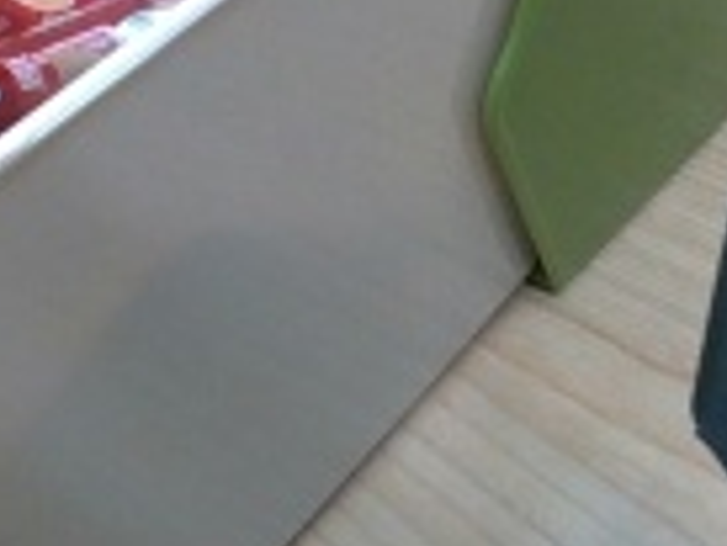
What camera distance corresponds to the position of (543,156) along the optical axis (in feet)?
0.63

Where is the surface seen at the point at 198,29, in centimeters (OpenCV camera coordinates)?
(-1.6, -2.4, 11.1)

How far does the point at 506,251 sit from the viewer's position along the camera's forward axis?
0.21 metres

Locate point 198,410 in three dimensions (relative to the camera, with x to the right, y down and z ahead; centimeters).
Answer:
(-2.0, 1.7, 14.1)

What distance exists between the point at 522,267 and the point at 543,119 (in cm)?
4.4

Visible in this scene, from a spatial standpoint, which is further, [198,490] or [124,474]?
[198,490]

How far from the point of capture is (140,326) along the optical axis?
113 mm

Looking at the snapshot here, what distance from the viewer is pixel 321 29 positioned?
0.421 feet

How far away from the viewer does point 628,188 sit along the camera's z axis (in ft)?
0.77

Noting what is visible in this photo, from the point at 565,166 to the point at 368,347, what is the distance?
48 millimetres

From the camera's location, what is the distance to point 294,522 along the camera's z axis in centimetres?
19.2

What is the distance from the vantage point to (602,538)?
199 millimetres

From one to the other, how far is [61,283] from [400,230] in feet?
0.27

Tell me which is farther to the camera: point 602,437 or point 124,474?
point 602,437

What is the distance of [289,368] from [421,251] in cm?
3.1

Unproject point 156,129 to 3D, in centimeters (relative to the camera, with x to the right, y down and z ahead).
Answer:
(-2.1, -1.4, 11.3)

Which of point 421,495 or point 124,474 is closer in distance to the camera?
point 124,474

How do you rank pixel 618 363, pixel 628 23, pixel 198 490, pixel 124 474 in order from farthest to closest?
pixel 618 363 → pixel 628 23 → pixel 198 490 → pixel 124 474

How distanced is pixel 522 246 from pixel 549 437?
3.4 centimetres

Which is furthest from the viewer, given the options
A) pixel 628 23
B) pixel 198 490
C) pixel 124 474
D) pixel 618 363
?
pixel 618 363

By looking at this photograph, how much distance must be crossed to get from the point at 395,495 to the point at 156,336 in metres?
0.10

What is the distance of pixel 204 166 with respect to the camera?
0.369ft

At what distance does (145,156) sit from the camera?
113mm
